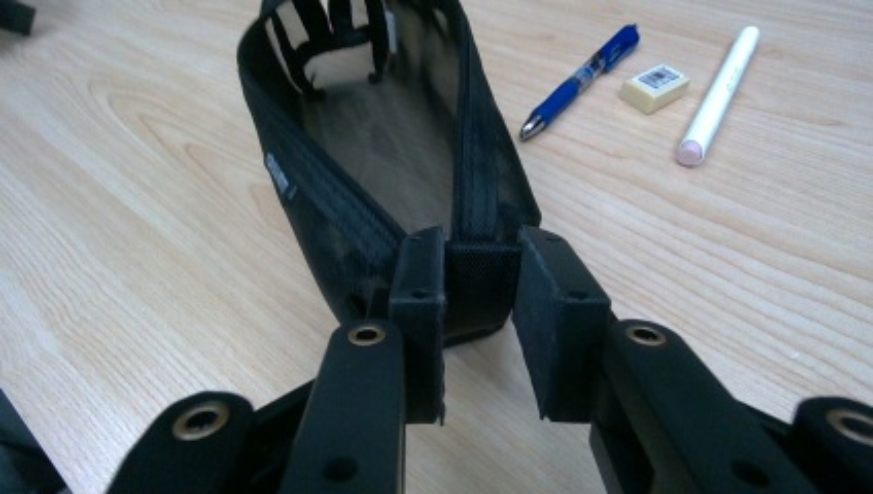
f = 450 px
(1) With the white pen at pixel (707, 118) as the goal, is the required motion of the black pouch at pixel (392, 159) to the left or to the right in the image? Return JSON.
Solution: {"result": "right"}
(2) Which way across the photo must the black pouch at pixel (392, 159) be dragged so that it reaches the blue pen at pixel (620, 46)? Answer right or left. Return JSON.
Solution: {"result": "right"}
(3) Across the image, toward the small eraser at pixel (653, 87), which way does the black pouch at pixel (392, 159) need to go? Left or right? Return JSON.
Solution: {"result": "right"}
